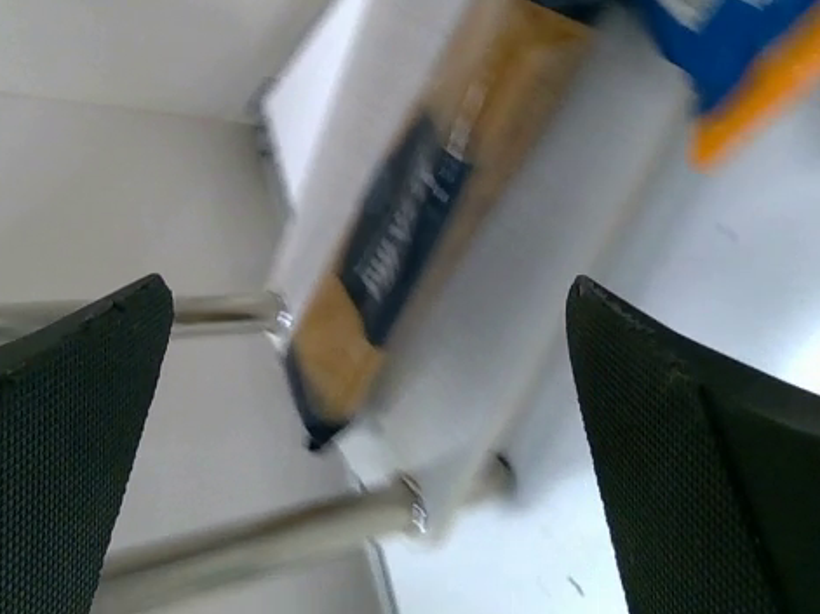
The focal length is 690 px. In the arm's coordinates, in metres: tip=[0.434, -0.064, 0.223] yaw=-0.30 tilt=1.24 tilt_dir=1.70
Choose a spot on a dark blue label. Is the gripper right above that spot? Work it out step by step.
Dark blue label: pixel (410, 202)
Where the gripper would land: (767, 299)
Gap right in the picture ≈ -0.104 m
Gap up in the picture ≈ 0.041 m
Picture right, in the arm's axes = (cos(yaw), sin(yaw)) = (cos(-0.30), sin(-0.30)) = (0.955, -0.296)
Picture up, in the arm's axes = (-sin(yaw), cos(yaw)) = (0.296, 0.955)
Move = gap right · picture right + gap up · picture up = -0.104 · (0.955, -0.296) + 0.041 · (0.296, 0.955) = (-0.087, 0.070) m
New position = tip + move = (0.434, -0.064) + (-0.087, 0.070) = (0.347, 0.006) m
Length of the move = √((-0.087)² + 0.070²) = 0.112 m
Lined up (within 0.02 m)? 0.112 ≥ 0.02, so no
